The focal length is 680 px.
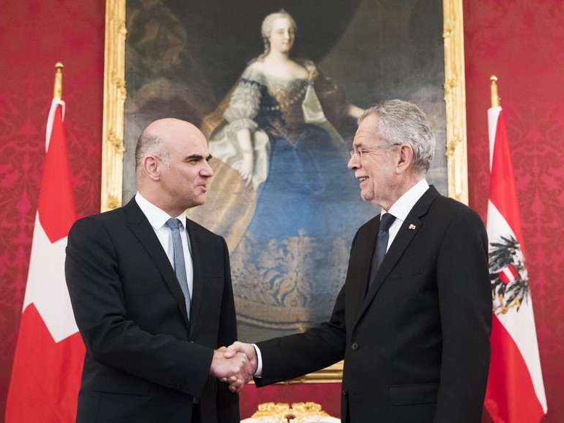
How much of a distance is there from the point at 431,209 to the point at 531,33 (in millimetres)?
2994

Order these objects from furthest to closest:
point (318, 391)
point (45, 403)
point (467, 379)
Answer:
point (318, 391), point (45, 403), point (467, 379)

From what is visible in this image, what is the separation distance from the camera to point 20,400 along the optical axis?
3.83 metres

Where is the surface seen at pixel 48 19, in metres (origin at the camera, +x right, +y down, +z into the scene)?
(-1.64, -1.35, 4.76)

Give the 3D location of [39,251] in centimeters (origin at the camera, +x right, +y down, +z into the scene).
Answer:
(-145, 24, 405)

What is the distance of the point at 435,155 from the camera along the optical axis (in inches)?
185

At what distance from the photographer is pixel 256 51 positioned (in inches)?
187

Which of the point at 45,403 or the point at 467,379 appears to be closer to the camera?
the point at 467,379

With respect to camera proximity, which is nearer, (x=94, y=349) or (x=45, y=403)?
(x=94, y=349)

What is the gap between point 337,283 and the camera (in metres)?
4.56

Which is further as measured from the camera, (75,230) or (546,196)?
(546,196)

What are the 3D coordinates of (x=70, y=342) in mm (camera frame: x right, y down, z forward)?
(-1231, 765, 3962)

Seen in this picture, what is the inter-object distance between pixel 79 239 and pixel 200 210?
6.73 feet

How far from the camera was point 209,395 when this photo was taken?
2.58m

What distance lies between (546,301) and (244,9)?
2897 mm

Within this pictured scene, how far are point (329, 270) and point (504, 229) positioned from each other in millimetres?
1145

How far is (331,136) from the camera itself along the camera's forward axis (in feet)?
15.4

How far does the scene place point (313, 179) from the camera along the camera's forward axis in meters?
4.65

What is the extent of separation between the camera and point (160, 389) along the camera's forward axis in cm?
245

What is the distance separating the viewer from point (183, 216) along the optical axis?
2.85 metres

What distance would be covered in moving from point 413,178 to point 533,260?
7.87 feet

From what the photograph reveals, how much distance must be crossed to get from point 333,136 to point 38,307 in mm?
2196

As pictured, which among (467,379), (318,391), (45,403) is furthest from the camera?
(318,391)
